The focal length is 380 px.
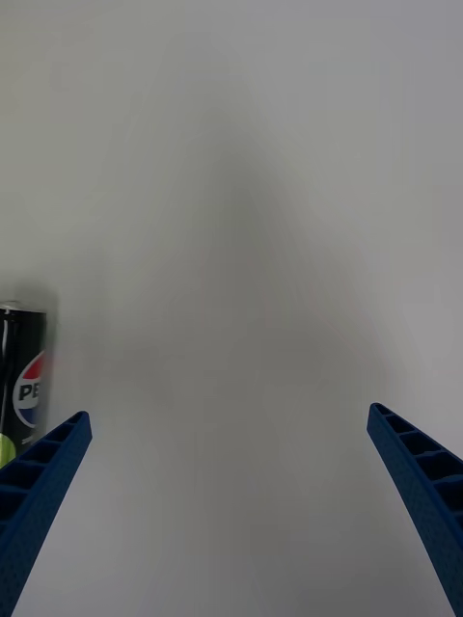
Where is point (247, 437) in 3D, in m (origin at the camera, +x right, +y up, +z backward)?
(0.012, -0.078, -0.234)

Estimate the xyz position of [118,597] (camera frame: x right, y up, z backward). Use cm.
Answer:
(-6.9, -18.2, -23.8)

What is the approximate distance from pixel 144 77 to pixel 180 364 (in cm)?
19.7

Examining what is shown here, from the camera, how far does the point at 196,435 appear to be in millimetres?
238

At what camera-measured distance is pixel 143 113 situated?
256 millimetres

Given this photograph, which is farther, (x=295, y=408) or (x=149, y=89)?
(x=149, y=89)

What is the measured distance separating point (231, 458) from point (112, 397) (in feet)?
0.280

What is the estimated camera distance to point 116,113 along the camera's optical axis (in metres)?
0.259

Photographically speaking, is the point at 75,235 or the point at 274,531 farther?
the point at 75,235

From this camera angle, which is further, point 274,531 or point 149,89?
point 149,89

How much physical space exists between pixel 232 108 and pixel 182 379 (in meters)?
0.180

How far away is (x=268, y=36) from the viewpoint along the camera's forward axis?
0.817 ft

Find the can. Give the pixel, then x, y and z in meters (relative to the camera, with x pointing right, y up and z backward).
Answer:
[22, 386], at (-0.118, -0.043, -0.216)

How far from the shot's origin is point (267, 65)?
248 millimetres

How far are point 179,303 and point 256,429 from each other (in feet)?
0.303

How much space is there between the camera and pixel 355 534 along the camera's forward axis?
0.223 meters

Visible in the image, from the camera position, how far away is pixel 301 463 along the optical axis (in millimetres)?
229

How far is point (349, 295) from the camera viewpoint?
9.13 inches
